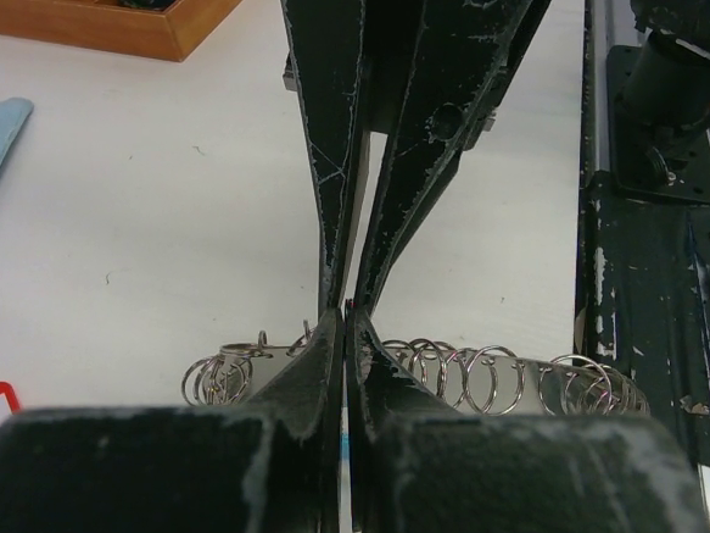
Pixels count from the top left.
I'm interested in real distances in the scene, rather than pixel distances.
Query: how far between pixel (675,266) and pixel (420,29)
Round it. Use a full sentence.
Result: The direct distance between pixel (675,266) and pixel (420,29) works out to 29 centimetres.
Query: Distance of pixel (675,266) from camera < 20 centimetres?
Result: nope
Query: From the camera's point of view, which is nearer: pixel (63,306) or pixel (647,106)? Use a full sentence.
Result: Of pixel (63,306) and pixel (647,106), the camera is closer to pixel (63,306).
Query: What's the camera depth reading for pixel (16,338)? Round it. Tell me briefly.
Result: The z-distance from the camera to pixel (16,338) is 30 centimetres.
Query: Compare the depth of pixel (478,153) and pixel (420,29). Which is farther? Use a full sentence.
Result: Between pixel (478,153) and pixel (420,29), the greater distance from the camera belongs to pixel (478,153).
Query: From where this photo was taken, how far away is pixel (473,39)? Round it. Use a full sentence.
Result: The estimated depth of pixel (473,39) from the camera is 10 centimetres.
